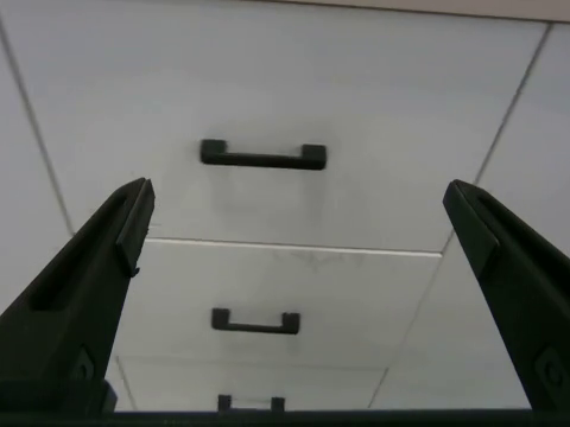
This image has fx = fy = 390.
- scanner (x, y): no scanner in this image
- range to the black drawer handle at (263,160) (cm): 29.5
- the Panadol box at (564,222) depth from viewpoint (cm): not found
